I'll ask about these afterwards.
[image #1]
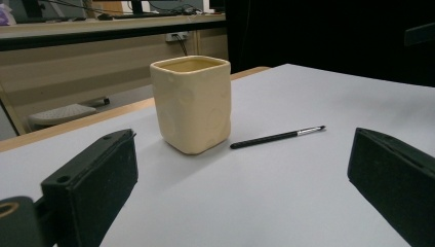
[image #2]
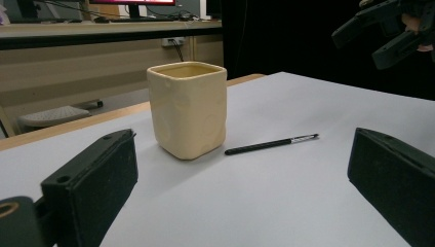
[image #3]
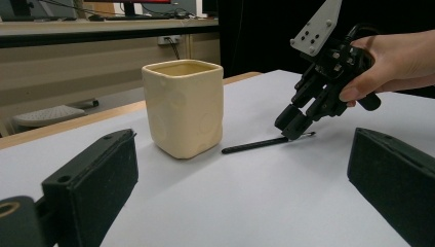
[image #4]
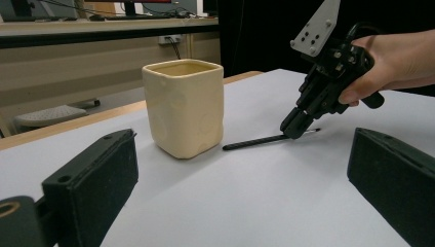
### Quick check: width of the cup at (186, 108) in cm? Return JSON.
{"answer_cm": 9.7}

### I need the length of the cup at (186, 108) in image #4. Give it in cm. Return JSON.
{"answer_cm": 13.8}

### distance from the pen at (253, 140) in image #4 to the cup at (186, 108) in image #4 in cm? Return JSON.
{"answer_cm": 11.8}

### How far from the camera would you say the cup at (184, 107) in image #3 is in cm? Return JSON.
{"answer_cm": 24.6}

